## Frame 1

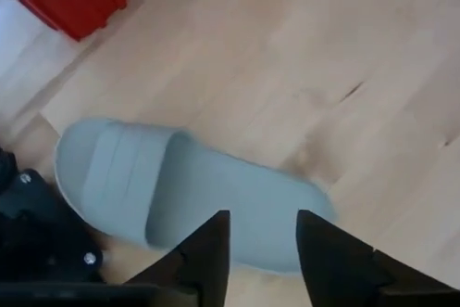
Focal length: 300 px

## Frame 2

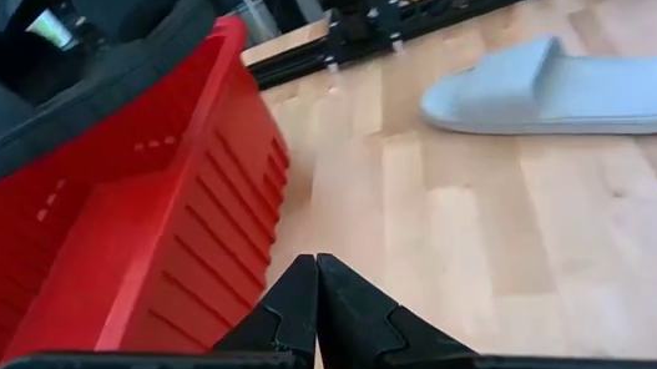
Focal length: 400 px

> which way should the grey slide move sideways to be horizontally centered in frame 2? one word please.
left
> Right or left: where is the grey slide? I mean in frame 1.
left
